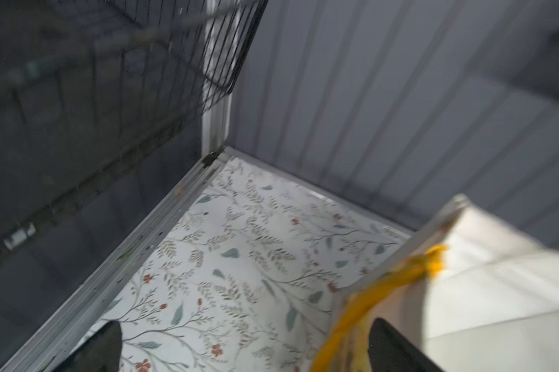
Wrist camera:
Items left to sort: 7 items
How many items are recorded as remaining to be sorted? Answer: 7 items
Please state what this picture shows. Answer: The picture shows a white surface with a floral and leaf pattern, bordered by grey panelled walls, with a dark wire rack and a pale object with a yellow strip in the foreground.
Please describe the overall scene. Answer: A white surface printed with leaves, stems and small reddish flowers lies in a corner between grey walls, one of which has visible parallel grooves. A dark wire basket or rack extends across the upper left, and a blurred, pale object with a yellow strip occupies the lower right. Dark shapes, which appear to be gripper tips, are visible along the bottom edge.
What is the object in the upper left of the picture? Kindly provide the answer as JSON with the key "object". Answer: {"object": "dark wire basket or rack"}
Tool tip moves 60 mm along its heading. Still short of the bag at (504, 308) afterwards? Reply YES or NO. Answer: YES
